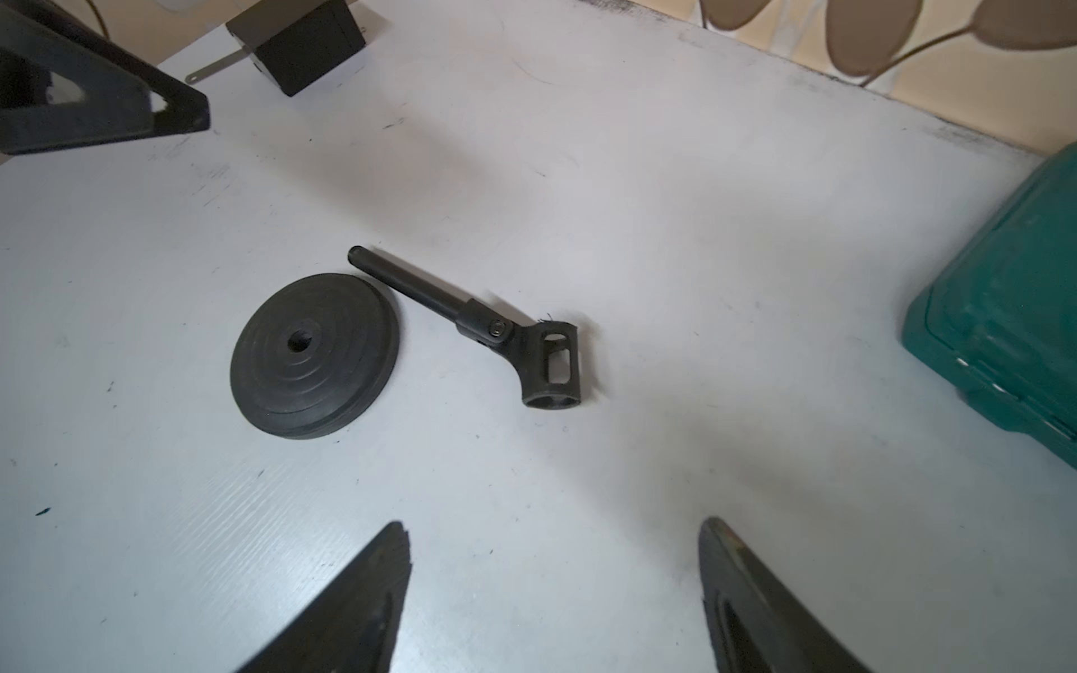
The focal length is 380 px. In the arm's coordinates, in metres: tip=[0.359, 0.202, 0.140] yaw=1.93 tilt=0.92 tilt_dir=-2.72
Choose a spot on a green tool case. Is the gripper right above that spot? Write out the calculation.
Green tool case: at (993, 321)
Spot straight below the gripper: (565, 536)
Gap right in the image ≈ 0.217 m
Gap up in the image ≈ 0.094 m
Image right, in the arm's axes = (cos(yaw), sin(yaw)) = (cos(1.93), sin(1.93)) = (-0.352, 0.936)
Image up, in the arm's axes = (-sin(yaw), cos(yaw)) = (-0.936, -0.352)
Move = gap right * image right + gap up * image up = 0.217 * (-0.352, 0.936) + 0.094 * (-0.936, -0.352) = (-0.164, 0.170) m
Target = tip + move = (0.359, 0.202) + (-0.164, 0.170) = (0.195, 0.372) m
Length of the move = sqrt((-0.164)^2 + 0.170^2) = 0.236 m
Lined up (within 0.02 m)? 0.236 >= 0.02, so no
